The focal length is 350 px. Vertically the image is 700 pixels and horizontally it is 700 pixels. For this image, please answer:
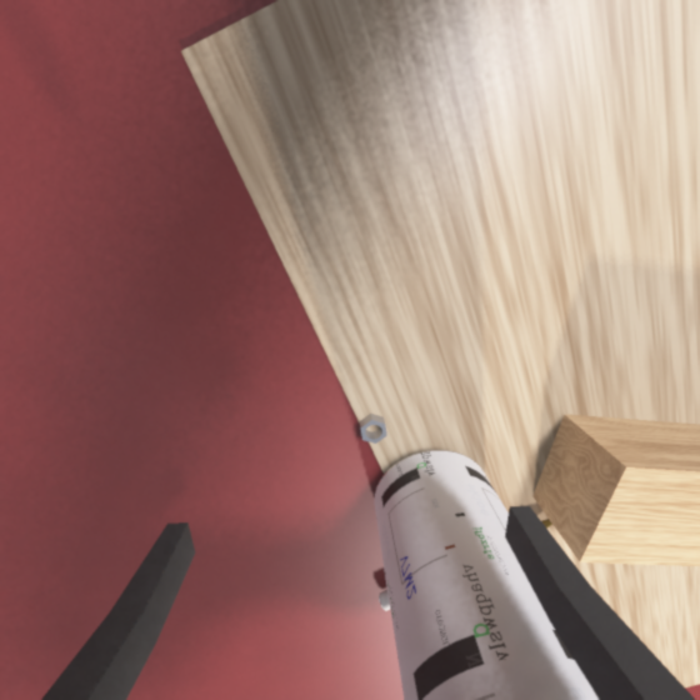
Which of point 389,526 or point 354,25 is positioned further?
point 389,526

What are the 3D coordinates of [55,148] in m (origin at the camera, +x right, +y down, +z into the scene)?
(-0.114, -0.078, 0.135)

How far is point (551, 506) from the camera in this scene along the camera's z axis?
19.3cm

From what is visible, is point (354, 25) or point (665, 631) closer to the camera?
point (354, 25)

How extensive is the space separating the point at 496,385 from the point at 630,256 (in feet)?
0.274

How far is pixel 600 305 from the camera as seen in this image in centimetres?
16.8

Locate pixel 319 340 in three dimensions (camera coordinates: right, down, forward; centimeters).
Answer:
(-1.5, -0.5, 16.9)

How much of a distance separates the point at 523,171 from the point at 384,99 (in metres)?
0.064

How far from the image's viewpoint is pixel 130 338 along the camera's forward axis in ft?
0.537

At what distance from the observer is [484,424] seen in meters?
0.190

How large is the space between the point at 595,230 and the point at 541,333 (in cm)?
5.0

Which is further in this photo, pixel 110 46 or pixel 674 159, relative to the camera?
pixel 674 159

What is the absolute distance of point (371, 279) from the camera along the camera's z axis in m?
0.158

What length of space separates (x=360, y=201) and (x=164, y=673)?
0.349m

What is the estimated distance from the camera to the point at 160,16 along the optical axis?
122mm

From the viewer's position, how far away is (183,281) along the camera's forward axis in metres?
0.156

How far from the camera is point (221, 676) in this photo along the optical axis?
0.262 meters
